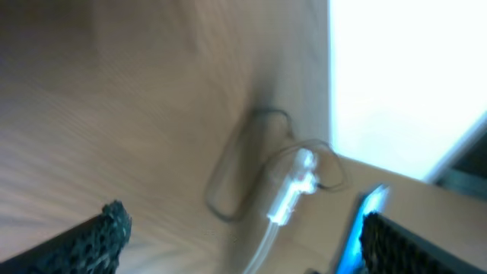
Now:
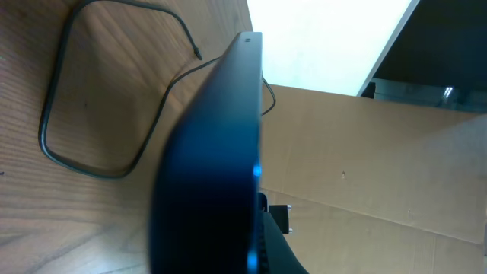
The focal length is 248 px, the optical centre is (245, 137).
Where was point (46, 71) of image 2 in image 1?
[218, 152]
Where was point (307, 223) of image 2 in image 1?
out of view
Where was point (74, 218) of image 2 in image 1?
[199, 244]
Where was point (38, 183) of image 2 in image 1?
[195, 217]
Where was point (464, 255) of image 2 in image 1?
out of view
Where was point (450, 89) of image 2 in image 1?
out of view
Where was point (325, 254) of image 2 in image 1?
out of view
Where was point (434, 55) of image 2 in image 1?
out of view
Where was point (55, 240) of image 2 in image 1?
[188, 256]
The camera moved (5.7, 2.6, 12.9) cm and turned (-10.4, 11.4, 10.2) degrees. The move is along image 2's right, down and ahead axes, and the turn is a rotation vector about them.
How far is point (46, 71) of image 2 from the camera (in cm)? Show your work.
Same point in image 1: (218, 152)
Lens distortion: small
Corrected for the turn = (218, 152) rotated by (10.4, -11.4, -10.2) degrees = (165, 116)
Disparity in x = 165 - 46 = 119 px
Pixels from centre = 165 - 245 = -80 px
Depth = (focal length * move right - pixels from centre * move ahead) / disparity = (248 * 5.7 - (-80) * 12.9) / 119 = (1413.6 - (-1032)) / 119 = 2445.6 / 119 = 20.6 cm
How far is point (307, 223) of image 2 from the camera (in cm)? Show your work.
Same point in image 1: out of view, so can't triangulate
Depth ~ 83.2 cm
